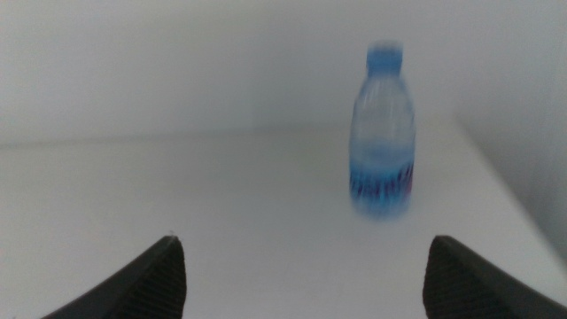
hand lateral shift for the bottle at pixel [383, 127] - right 8.7 cm
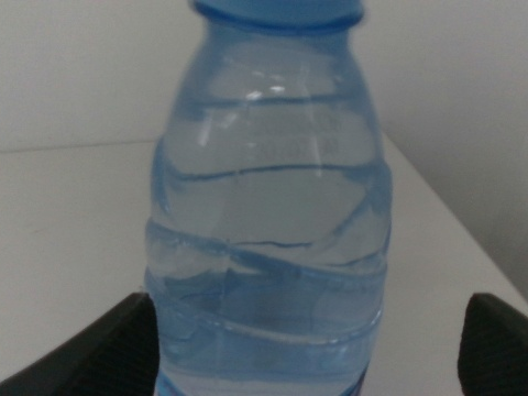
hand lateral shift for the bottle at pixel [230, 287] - left 3.1 cm
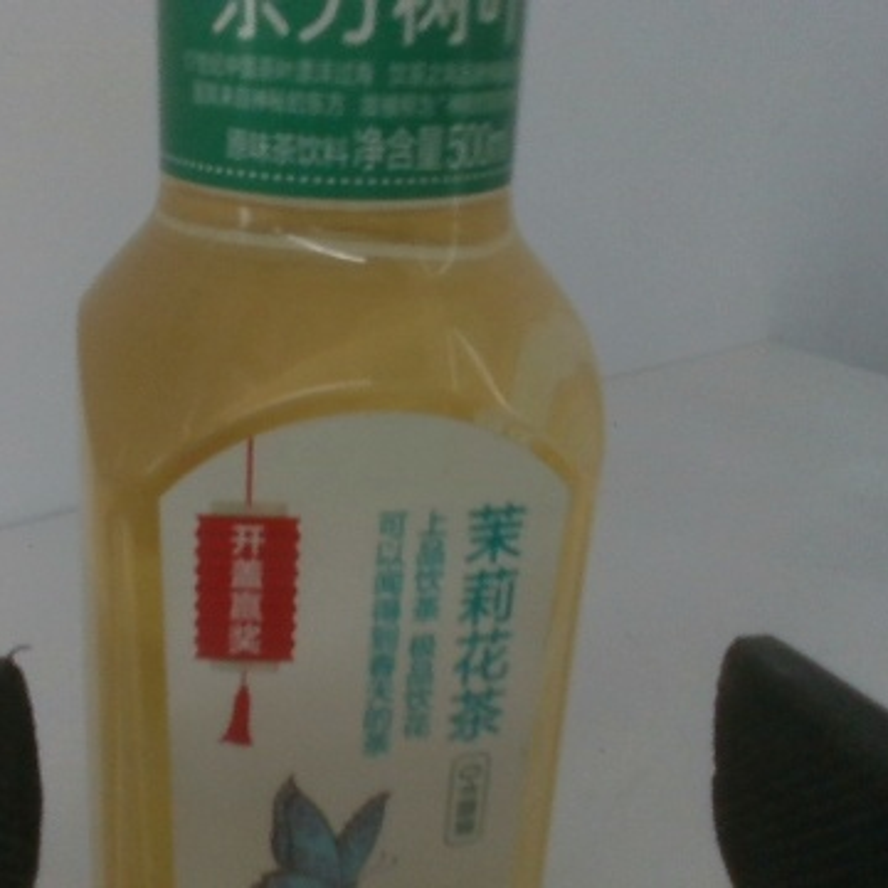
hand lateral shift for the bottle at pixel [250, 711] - left 2.5 cm
